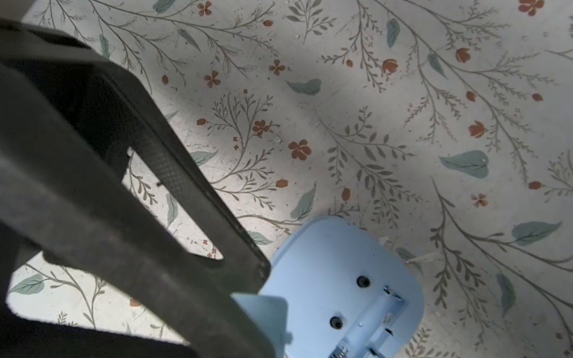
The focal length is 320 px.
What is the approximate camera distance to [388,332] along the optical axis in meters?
0.213

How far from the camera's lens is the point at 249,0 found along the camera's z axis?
0.293 m

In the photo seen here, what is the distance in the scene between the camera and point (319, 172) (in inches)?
10.55

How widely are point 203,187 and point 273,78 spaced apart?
0.198 meters

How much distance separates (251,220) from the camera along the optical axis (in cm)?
25.8

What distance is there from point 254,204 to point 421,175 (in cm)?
13.0

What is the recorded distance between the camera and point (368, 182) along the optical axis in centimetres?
26.9

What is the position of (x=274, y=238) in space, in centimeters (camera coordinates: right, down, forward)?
(-1.2, 4.4, 25.7)

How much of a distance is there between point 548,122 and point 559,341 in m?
0.145

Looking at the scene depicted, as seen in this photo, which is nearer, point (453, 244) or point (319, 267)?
point (319, 267)

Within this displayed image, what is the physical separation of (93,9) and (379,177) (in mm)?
294

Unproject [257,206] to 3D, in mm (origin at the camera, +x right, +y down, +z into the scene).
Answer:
(-26, 21, 260)

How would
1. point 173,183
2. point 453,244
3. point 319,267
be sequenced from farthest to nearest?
point 453,244 > point 319,267 > point 173,183

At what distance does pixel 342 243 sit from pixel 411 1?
20.0 centimetres

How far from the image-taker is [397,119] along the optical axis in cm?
27.9

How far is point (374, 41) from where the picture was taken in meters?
0.290

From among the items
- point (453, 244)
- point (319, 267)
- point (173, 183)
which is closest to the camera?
point (173, 183)

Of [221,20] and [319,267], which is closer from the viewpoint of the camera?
[319,267]

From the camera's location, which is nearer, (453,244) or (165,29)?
(453,244)

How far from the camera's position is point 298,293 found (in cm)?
21.3

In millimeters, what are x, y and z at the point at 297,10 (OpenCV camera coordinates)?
(6, -134, 292)

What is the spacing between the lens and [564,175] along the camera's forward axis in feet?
0.907
